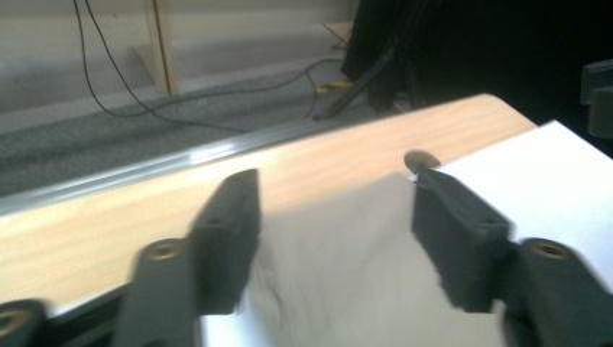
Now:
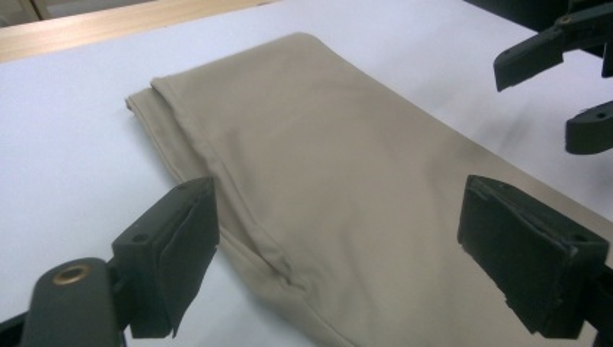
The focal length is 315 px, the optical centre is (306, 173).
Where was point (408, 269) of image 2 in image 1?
out of view
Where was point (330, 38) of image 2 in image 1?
hidden
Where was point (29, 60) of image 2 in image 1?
hidden
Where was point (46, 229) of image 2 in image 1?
out of view
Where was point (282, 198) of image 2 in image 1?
out of view
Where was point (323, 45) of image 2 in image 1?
hidden
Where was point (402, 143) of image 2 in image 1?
out of view
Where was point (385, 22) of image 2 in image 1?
[556, 215]
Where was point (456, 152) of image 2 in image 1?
out of view
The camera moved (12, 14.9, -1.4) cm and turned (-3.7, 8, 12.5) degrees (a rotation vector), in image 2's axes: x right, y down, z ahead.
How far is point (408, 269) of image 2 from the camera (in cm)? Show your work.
In image 1: out of view, so can't triangulate
Depth ~ 16.5 cm
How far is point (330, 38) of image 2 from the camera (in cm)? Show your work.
In image 1: hidden, so can't triangulate
Depth ~ 32.4 cm
